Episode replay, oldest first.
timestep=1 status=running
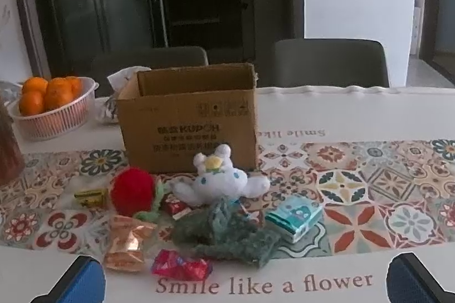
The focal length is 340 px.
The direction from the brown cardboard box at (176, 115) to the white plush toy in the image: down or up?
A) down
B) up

A) down

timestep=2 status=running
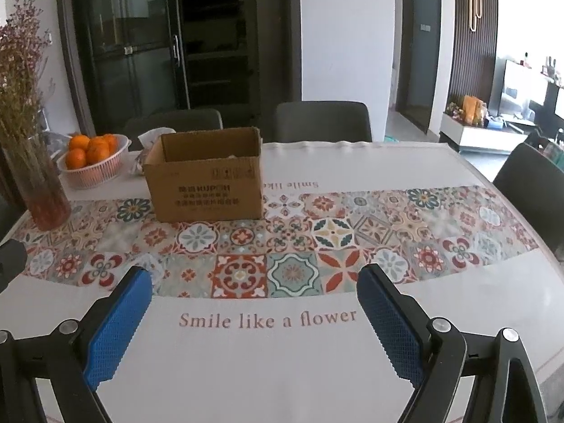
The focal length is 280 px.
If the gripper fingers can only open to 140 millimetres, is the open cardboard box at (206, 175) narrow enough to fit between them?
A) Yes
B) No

B) No

